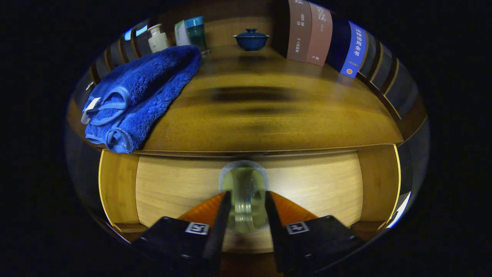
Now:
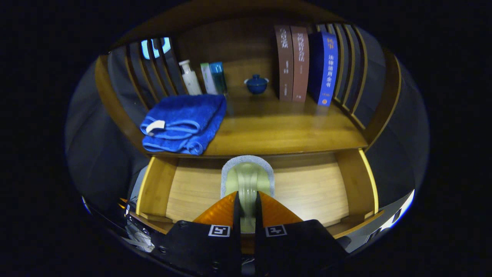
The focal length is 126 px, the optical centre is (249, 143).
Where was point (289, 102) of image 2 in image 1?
[301, 61]
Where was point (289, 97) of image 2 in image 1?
[301, 55]
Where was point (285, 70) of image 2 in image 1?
[299, 23]
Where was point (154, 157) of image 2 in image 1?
[104, 151]
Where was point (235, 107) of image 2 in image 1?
[215, 63]
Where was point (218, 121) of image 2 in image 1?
[179, 83]
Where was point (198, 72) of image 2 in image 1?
[170, 34]
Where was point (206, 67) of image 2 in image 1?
[181, 25]
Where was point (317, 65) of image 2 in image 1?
[339, 29]
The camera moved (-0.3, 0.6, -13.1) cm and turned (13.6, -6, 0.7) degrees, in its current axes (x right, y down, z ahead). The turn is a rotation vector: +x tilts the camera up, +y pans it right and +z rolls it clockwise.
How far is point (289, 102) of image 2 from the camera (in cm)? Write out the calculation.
In image 1: (301, 61)
Lens distortion: too large to triangulate
Depth by eye ≈ 32.0 cm
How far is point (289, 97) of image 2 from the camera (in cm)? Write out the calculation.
In image 1: (301, 55)
Lens distortion: too large to triangulate
Depth by eye ≈ 31.2 cm
